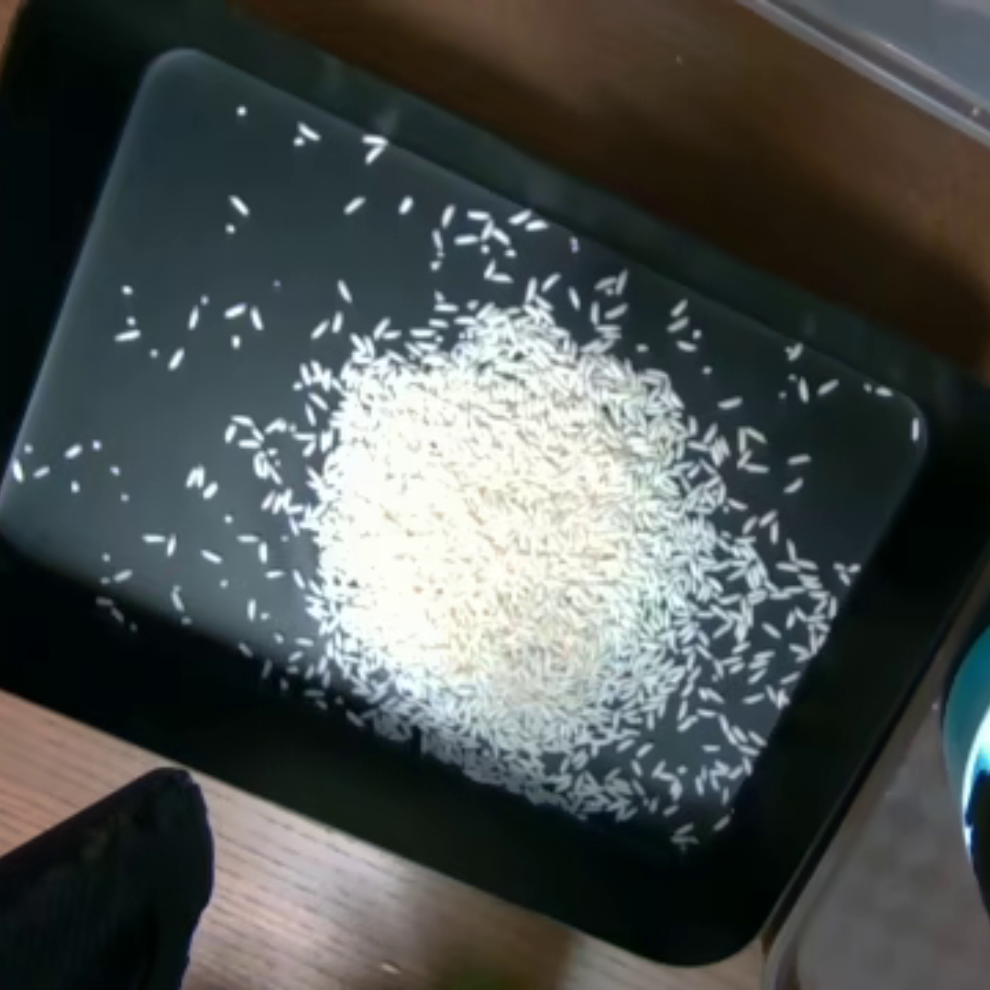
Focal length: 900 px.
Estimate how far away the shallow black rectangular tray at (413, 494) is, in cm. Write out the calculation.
Actual size ≈ 18.9 cm
Edge pixels: (281, 805), (553, 170)
Size in pixels = √((553 - 281)² + (805 - 170)²) = 691 px
Depth = focal length × actual size / size in pixels = 900 × 18.9 / 691 = 24.6 cm
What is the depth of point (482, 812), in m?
0.279
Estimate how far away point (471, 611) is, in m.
0.271
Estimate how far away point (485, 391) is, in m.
0.259
